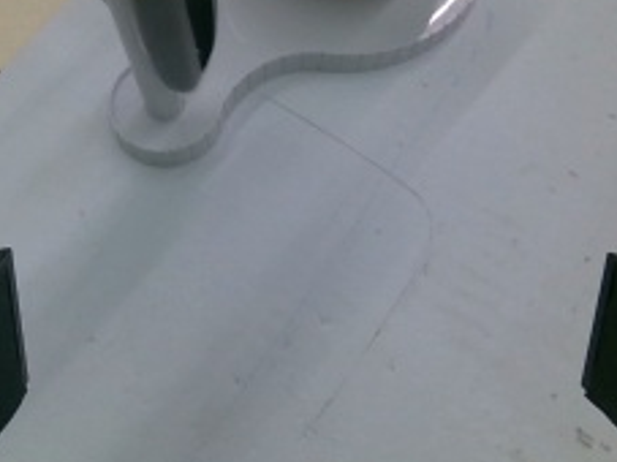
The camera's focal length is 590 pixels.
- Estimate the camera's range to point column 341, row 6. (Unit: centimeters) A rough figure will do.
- 32 centimeters
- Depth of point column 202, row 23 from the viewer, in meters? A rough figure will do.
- 0.23 meters
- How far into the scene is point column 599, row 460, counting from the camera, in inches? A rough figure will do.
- 11 inches
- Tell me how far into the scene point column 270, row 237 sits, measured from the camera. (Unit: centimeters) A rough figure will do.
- 29 centimeters
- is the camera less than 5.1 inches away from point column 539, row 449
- No
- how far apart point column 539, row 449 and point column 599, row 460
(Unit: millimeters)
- 26 millimeters
